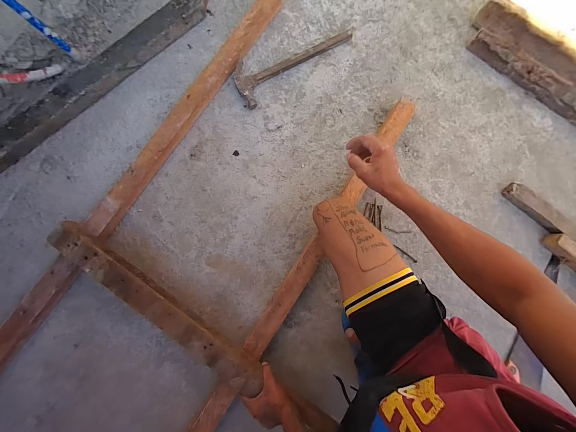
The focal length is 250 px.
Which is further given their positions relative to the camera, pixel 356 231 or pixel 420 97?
pixel 420 97

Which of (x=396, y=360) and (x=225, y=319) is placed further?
(x=225, y=319)

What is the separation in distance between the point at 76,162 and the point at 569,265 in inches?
55.19

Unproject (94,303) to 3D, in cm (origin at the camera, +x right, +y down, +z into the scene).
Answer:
(-50.4, 22.8, 65.6)

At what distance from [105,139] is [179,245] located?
1.232ft

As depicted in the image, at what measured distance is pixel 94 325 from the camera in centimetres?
66.7

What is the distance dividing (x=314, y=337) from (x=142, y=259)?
517mm

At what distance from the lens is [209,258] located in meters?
0.691

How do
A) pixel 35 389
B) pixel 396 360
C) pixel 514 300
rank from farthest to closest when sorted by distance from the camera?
pixel 35 389, pixel 396 360, pixel 514 300

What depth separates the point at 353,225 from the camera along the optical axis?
516mm

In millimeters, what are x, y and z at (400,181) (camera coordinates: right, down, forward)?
(185, -57, 416)

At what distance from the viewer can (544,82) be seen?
2.269ft

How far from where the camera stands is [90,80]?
0.689 metres

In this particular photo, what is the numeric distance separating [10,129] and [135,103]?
0.325m

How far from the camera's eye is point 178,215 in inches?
27.68

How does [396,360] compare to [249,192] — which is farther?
[249,192]

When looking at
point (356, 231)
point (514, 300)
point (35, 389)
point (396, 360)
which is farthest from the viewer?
point (35, 389)

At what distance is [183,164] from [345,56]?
22.19 inches

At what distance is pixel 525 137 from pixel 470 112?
172 millimetres

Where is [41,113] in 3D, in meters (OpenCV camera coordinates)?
(-0.679, -0.282, 0.693)

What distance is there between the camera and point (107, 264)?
0.601 m

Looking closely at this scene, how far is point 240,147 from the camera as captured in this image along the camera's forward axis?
0.713 m

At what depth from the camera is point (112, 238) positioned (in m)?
0.684
